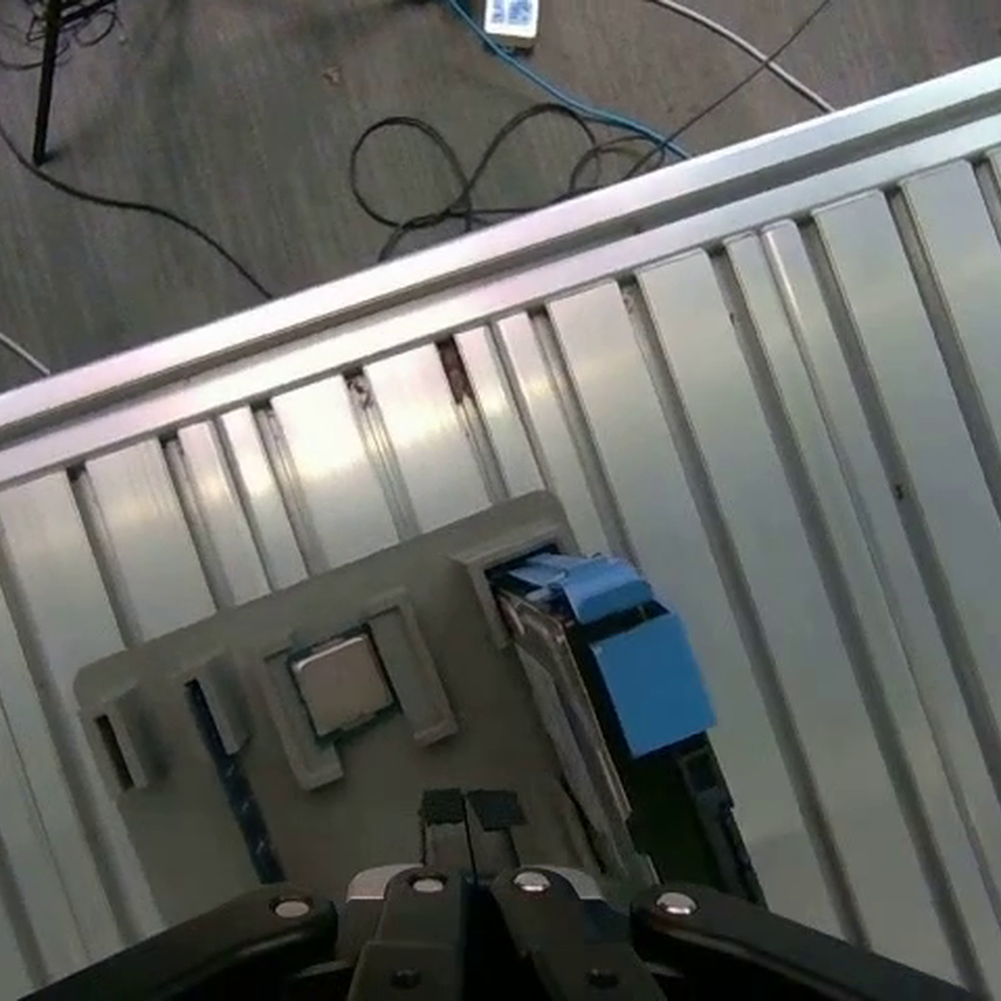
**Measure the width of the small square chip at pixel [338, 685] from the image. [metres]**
approx. 0.032 m

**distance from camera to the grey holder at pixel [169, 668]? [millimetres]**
approx. 325 mm

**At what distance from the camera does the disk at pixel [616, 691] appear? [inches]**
approx. 7.0 in

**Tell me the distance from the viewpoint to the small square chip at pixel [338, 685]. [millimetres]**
approx. 317 mm

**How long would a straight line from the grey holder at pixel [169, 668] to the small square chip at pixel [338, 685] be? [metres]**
approx. 0.068 m

